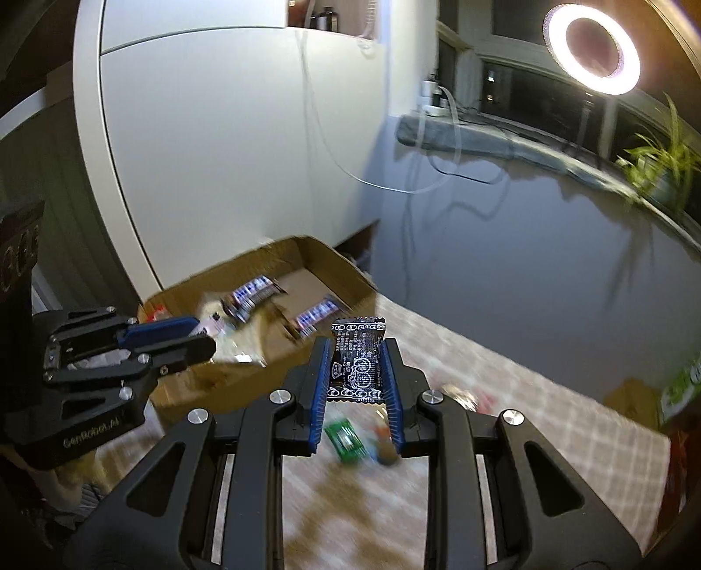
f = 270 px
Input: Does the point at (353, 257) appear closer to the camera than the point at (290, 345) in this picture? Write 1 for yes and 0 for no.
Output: 0
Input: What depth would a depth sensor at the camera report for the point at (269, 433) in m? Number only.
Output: 0.062
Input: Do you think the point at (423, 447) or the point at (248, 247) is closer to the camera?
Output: point at (423, 447)
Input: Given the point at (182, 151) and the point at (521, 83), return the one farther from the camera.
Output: point at (521, 83)
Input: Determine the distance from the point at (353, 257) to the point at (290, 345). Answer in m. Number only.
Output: 0.597
